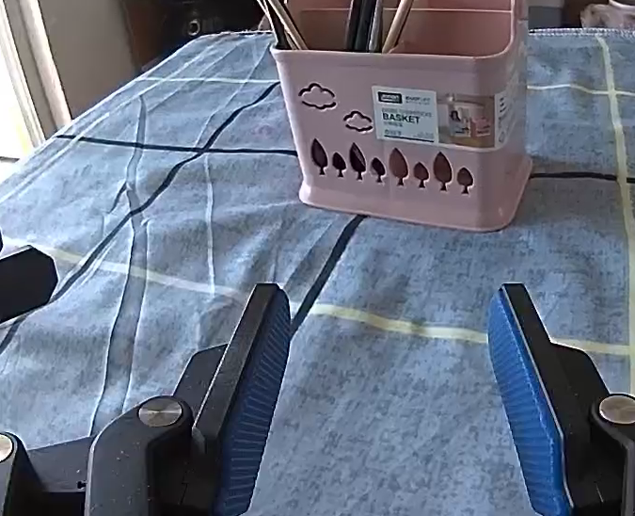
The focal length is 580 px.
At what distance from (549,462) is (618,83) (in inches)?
19.66

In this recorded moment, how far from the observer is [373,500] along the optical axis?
0.705ft

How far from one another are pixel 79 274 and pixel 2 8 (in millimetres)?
1277

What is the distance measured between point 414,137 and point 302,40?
97 mm

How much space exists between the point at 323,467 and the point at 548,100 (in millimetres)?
376

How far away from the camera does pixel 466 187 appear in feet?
1.091

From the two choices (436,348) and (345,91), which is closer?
(436,348)

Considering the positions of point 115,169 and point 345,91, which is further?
point 115,169

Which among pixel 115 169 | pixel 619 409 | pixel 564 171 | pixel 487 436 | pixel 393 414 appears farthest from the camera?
pixel 115 169

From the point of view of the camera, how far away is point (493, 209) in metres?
0.333

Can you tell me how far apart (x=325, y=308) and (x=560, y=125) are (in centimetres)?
24.4

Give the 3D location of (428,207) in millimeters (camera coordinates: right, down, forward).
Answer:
(68, -30, 350)

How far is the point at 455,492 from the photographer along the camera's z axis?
0.686 feet

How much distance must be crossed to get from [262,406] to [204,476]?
0.025 meters

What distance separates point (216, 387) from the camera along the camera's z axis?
0.091m

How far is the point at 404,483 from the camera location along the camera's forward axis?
8.58 inches

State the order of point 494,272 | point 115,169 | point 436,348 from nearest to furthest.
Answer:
point 436,348 < point 494,272 < point 115,169

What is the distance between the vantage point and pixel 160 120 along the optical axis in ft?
1.772

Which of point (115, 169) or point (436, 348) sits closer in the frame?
point (436, 348)

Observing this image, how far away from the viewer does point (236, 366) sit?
0.096 m

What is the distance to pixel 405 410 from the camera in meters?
0.247

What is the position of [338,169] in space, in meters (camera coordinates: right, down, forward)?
(0.013, -0.057, 0.372)

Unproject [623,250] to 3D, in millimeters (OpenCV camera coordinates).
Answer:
(168, 1, 290)
